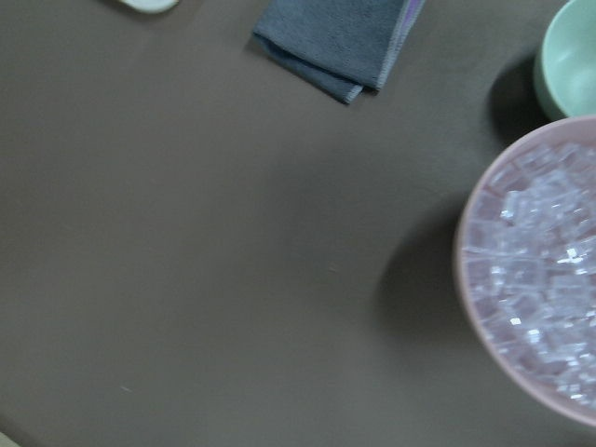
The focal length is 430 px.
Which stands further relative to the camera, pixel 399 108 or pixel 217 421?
pixel 399 108

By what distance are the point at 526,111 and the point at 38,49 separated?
460mm

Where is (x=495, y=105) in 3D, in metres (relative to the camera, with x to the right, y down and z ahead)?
(0.175, -0.104, 0.383)

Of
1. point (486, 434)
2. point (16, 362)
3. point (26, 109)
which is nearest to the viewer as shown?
point (486, 434)

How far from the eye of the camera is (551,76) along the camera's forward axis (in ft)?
1.214

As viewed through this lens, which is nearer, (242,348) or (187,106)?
(242,348)

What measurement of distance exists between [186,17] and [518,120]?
0.321m

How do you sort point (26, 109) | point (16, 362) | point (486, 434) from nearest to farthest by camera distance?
point (486, 434)
point (16, 362)
point (26, 109)

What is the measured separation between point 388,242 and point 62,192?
0.979ft

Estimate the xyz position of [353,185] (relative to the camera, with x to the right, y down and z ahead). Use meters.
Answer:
(0.048, -0.032, 0.381)

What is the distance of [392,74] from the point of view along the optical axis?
0.392 m

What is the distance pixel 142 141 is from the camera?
1.302 feet

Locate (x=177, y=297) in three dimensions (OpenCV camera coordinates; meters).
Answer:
(-0.106, 0.066, 0.376)

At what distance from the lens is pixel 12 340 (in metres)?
0.379

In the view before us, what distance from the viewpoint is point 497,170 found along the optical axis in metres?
0.289

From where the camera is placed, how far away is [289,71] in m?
0.398

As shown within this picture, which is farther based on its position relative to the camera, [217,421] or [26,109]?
[26,109]

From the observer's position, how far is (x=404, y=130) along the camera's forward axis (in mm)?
385

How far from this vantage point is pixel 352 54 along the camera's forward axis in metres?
0.385

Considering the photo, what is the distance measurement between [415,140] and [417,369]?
19.7cm

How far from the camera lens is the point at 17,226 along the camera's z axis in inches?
15.46

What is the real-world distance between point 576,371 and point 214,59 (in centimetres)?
38.4

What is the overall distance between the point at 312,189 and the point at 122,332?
0.208m
